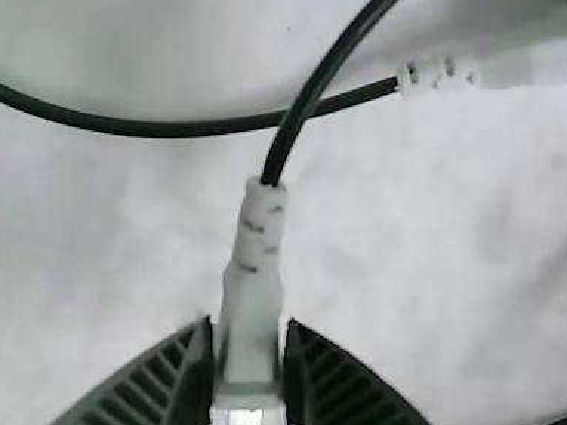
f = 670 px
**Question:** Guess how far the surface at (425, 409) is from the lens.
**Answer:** approximately 17.8 cm

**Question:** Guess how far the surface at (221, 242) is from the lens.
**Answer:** approximately 15.3 cm

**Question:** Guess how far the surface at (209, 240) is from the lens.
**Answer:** approximately 15.3 cm

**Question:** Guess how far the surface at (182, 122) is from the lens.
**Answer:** approximately 13.9 cm

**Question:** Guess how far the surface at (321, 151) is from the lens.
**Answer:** approximately 14.3 cm

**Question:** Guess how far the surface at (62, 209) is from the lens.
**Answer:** approximately 14.8 cm

